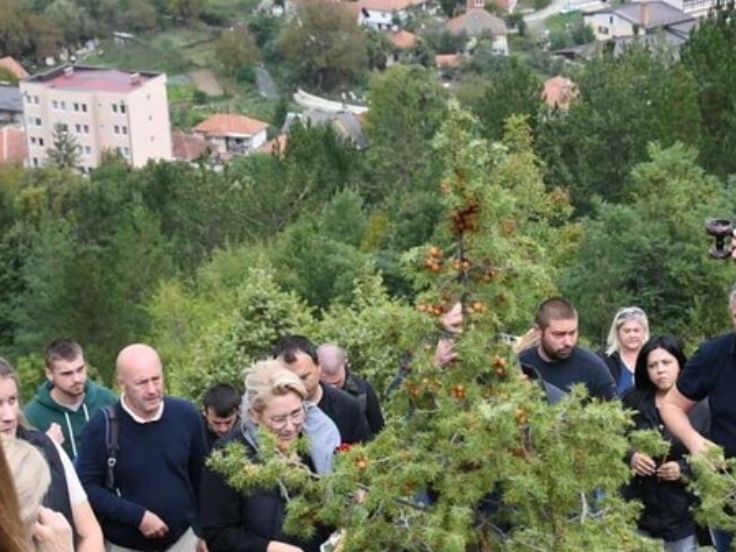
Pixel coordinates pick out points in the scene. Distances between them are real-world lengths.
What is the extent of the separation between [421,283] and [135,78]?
77038 millimetres

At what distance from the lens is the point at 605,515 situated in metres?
4.06

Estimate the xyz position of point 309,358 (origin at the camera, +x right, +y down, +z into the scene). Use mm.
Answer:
(-300, 434, 7222)

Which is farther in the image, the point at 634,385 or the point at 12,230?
the point at 12,230

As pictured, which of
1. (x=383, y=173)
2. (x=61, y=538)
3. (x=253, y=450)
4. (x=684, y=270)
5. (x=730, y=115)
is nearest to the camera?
(x=61, y=538)

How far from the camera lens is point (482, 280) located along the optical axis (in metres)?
3.83

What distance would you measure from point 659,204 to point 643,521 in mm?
14520

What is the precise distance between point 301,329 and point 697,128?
14.4 metres

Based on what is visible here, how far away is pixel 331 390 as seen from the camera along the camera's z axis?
7.37 metres

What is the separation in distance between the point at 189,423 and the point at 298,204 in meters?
34.5

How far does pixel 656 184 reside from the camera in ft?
69.8

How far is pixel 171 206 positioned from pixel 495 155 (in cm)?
4323

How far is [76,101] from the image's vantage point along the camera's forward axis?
256 ft

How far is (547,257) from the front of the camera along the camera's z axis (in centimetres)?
393

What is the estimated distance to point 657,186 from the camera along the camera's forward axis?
21.2 metres

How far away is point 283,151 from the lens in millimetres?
47335

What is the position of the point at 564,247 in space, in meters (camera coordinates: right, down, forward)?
(3.06, -0.45, 21.08)

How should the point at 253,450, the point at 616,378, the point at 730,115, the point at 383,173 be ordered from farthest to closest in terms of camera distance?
1. the point at 383,173
2. the point at 730,115
3. the point at 616,378
4. the point at 253,450

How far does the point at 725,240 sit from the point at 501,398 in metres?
1.05

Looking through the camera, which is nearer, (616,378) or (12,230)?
(616,378)

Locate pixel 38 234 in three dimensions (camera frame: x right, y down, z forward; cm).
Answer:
(-1119, -145, 4792)

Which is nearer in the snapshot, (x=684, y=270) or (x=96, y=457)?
(x=96, y=457)

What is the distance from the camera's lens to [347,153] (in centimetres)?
4411
